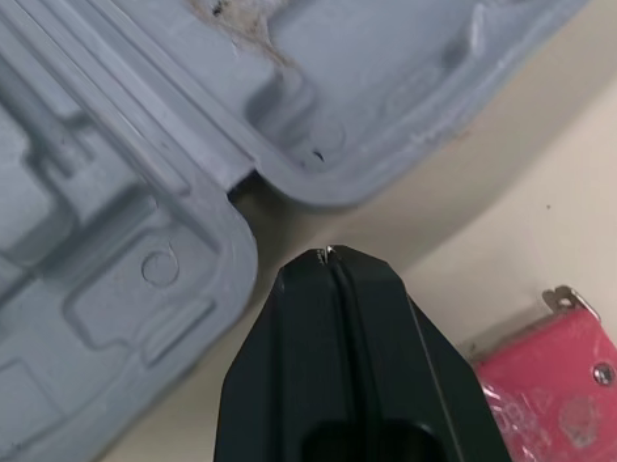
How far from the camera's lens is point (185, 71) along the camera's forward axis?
0.10 m

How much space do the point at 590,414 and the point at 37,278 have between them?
111mm

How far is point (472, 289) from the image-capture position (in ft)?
0.38

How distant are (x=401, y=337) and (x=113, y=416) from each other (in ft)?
0.18

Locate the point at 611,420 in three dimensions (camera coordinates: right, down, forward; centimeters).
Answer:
(5.5, 3.5, 9.9)

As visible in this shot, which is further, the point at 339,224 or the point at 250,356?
the point at 339,224

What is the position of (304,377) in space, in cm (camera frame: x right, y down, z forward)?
(-0.1, 1.7, 6.2)

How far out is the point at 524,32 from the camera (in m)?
0.10

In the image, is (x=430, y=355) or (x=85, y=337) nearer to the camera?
(x=430, y=355)

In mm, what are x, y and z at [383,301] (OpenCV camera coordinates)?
(10, 10, 74)

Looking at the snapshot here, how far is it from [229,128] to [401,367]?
0.187 feet

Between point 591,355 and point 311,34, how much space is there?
0.09 meters

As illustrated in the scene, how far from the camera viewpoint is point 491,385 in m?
0.10

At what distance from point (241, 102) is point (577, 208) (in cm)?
8.0

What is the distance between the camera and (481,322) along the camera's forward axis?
0.11m

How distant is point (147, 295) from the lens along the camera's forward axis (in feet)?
0.33

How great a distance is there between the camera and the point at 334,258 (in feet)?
0.29

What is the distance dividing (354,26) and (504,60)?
0.04m

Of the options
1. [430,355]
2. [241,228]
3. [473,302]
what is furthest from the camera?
[473,302]

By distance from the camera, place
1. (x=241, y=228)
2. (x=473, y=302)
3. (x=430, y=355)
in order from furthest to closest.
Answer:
1. (x=473, y=302)
2. (x=241, y=228)
3. (x=430, y=355)

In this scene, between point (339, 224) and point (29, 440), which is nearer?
point (29, 440)

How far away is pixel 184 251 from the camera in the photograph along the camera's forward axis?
0.10 metres

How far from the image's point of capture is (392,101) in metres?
0.12
